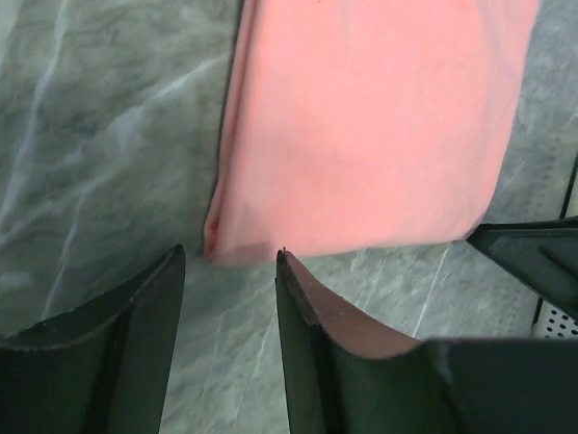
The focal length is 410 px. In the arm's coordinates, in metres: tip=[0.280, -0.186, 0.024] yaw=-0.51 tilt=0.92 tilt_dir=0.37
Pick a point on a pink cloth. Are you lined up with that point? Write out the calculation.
Pink cloth: pixel (377, 72)
Where the gripper would land if it went straight down: (217, 253)
Error right in the image: about 0.082 m
Error up in the image: about 0.071 m
Image right, in the arm's axes = (cos(yaw), sin(yaw)) = (cos(-0.51), sin(-0.51)) = (0.873, -0.488)
Image up, in the arm's axes = (-sin(yaw), cos(yaw)) = (0.488, 0.873)
Move = error right * image right + error up * image up = 0.082 * (0.873, -0.488) + 0.071 * (0.488, 0.873) = (0.106, 0.022) m
New position = tip + move = (0.280, -0.186) + (0.106, 0.022) = (0.386, -0.164) m
Length of the move = sqrt(0.106^2 + 0.022^2) = 0.108 m
Lined up (within 0.02 m)? 0.108 >= 0.02, so no
